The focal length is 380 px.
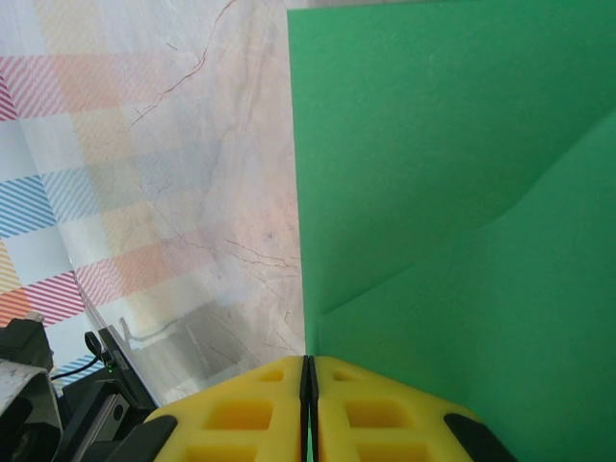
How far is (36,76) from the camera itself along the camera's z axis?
0.989 ft

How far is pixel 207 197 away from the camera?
0.390ft

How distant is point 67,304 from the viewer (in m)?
0.682

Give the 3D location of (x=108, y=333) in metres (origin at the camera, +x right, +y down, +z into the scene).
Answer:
(-0.257, 0.133, 0.494)

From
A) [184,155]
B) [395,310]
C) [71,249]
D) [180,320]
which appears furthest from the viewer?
[71,249]

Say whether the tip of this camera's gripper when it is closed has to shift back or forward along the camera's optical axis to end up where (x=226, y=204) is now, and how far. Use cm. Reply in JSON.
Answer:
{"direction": "forward", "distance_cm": 1.7}

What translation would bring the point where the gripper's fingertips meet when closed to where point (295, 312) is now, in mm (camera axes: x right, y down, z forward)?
(-3, -14, 6)

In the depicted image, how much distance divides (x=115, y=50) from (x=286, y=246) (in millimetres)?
111

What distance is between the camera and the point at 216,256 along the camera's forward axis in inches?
5.06

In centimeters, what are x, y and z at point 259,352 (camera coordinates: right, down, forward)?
(-1.5, 4.0, 12.6)

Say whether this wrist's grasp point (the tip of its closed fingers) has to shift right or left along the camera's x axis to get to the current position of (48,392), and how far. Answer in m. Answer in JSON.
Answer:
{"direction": "left", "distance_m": 0.074}

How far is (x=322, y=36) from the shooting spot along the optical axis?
62 mm

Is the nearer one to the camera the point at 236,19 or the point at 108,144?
the point at 236,19

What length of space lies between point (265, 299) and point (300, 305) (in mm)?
18

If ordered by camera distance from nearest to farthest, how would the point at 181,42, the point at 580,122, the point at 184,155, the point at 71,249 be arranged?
1. the point at 580,122
2. the point at 181,42
3. the point at 184,155
4. the point at 71,249

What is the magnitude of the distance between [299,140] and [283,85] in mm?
11

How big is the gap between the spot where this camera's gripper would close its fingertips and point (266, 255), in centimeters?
3.2

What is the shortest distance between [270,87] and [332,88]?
0.018 m

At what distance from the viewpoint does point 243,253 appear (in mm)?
112

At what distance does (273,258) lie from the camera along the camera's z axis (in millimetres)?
99

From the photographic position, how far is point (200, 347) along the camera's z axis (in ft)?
0.588

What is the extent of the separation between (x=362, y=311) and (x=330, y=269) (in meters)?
0.011

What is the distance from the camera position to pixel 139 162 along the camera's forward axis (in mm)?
162

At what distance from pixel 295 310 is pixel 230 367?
0.071 metres

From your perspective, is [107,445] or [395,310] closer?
[395,310]

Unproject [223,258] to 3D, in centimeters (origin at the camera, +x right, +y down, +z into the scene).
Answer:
(-2.6, 0.8, 12.4)

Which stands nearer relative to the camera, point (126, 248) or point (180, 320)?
point (180, 320)
